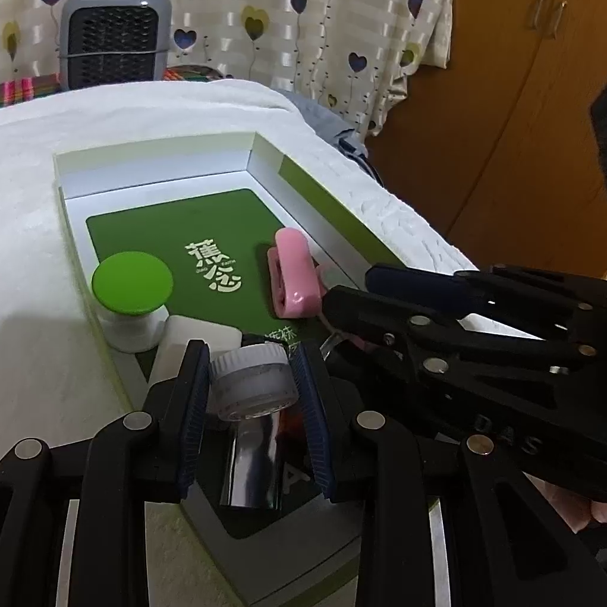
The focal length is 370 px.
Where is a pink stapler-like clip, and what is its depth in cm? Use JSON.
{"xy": [291, 277], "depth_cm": 17.4}
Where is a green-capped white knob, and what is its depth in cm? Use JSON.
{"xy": [132, 283], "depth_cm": 14.2}
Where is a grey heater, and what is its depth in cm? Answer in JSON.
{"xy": [115, 37], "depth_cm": 30.6}
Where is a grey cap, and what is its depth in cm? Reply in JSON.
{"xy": [251, 381], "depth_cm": 10.4}
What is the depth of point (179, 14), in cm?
60.4
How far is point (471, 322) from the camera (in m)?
0.204
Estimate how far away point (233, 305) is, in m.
0.183
